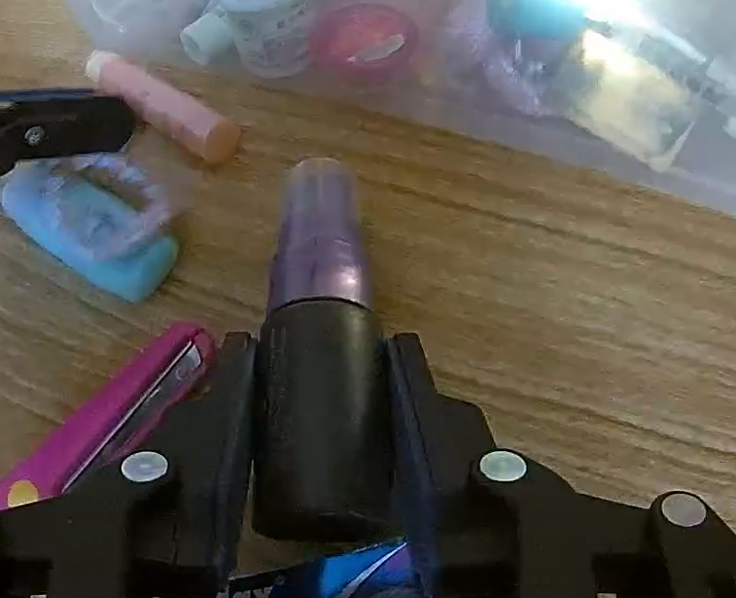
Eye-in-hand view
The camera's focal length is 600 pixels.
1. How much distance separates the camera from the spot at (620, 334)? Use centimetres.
13.3 centimetres
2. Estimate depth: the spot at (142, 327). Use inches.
5.9 inches
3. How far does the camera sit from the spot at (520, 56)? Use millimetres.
134 millimetres
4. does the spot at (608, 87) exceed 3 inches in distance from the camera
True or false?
true
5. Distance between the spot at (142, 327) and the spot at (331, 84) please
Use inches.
3.6 inches
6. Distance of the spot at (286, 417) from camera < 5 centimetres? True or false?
false
